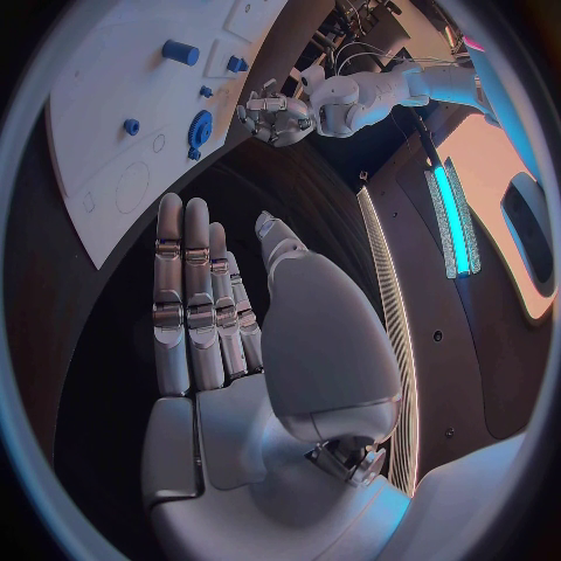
How much extra depth does point (402, 186) have over point (407, 272)?
A: 0.17m B: 0.28m C: 0.10m
B
Could you figure out which of point (158, 130) and point (357, 221) is farther away?
A: point (158, 130) B: point (357, 221)
B
Report the depth value at point (352, 268).
A: 1.35m B: 0.94m
A
Find the distance between point (208, 125) and the camera.
A: 0.15m B: 0.32m C: 0.47m D: 0.22m
D
